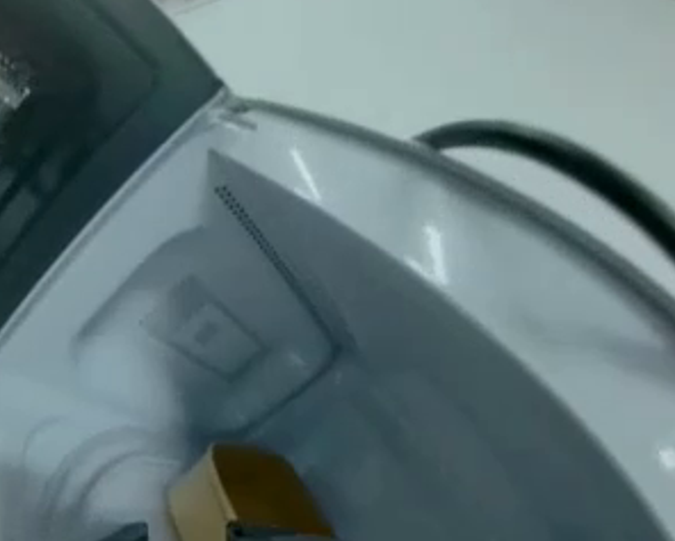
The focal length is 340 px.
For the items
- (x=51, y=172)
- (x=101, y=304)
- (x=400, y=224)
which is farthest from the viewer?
(x=101, y=304)

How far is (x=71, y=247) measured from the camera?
0.155 metres

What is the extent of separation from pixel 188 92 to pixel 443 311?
0.523ft

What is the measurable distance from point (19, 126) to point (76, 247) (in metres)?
0.074

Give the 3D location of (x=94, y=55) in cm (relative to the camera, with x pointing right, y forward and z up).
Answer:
(-10.2, 13.2, 11.2)

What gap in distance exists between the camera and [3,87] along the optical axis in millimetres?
115

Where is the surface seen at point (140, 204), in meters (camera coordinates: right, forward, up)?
(-0.105, 0.173, 0.042)

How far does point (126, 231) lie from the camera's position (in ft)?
0.565

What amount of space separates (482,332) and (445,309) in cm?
1.4

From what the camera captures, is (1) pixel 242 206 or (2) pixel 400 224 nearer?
(2) pixel 400 224

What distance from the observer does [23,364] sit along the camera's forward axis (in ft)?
0.493

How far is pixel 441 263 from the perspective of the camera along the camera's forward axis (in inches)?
4.21

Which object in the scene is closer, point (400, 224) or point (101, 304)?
point (400, 224)

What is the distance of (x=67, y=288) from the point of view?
6.27 inches

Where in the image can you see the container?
(258, 494)

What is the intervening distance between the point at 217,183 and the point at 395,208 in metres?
0.113

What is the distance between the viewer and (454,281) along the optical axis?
0.102m

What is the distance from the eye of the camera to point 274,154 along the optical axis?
16.5cm
